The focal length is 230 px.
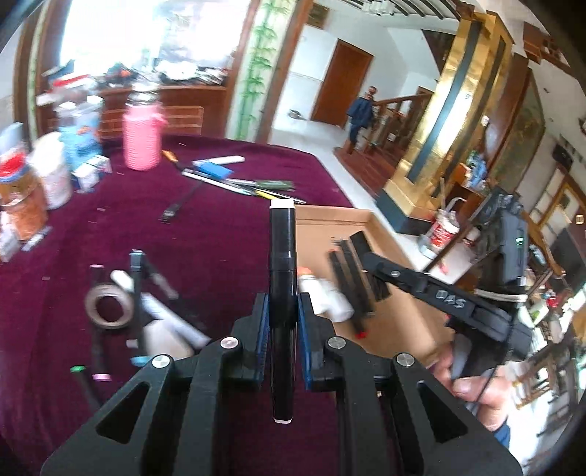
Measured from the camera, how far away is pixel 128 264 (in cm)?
24.8

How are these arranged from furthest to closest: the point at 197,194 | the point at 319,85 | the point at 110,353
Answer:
1. the point at 319,85
2. the point at 197,194
3. the point at 110,353

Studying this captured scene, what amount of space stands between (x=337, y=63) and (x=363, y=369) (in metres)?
5.30

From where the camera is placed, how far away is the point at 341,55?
3.45 metres

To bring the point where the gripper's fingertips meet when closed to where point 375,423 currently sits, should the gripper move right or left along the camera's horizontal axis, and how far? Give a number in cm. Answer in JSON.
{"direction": "right", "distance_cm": 2.5}

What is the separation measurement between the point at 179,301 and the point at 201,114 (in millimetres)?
1076

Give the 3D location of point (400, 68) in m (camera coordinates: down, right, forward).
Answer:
(-4.043, 2.810, 3.598)

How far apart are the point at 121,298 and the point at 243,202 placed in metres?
0.27

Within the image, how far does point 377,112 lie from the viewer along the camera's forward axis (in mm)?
2665

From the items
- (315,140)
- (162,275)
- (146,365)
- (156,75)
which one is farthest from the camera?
(315,140)

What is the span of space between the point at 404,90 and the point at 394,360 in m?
5.99

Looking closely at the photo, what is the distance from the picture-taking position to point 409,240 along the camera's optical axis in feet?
6.58

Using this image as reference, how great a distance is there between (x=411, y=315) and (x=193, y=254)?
0.34 m

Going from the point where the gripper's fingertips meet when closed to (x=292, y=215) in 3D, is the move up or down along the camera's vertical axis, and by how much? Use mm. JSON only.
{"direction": "up", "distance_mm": 47}

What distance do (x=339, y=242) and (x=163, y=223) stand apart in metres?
0.29

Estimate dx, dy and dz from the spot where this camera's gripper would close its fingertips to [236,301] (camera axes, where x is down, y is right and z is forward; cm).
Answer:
(3.9, -5.4, 13.2)

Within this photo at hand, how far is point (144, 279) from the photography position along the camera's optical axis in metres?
0.24

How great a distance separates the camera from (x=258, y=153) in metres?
0.58

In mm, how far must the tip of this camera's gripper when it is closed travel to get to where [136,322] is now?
151

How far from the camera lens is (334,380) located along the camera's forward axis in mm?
64

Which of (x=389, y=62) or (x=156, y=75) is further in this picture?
(x=389, y=62)

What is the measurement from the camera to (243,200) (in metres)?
0.41

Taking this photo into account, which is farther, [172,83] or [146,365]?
[172,83]

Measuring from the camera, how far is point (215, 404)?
0.05m

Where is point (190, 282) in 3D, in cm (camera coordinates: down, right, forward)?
(5.2, -11.3, 26.3)

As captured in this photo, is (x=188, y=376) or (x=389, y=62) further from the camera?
(x=389, y=62)

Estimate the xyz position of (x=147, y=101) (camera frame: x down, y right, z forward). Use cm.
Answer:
(-26.2, -25.3, 31.0)
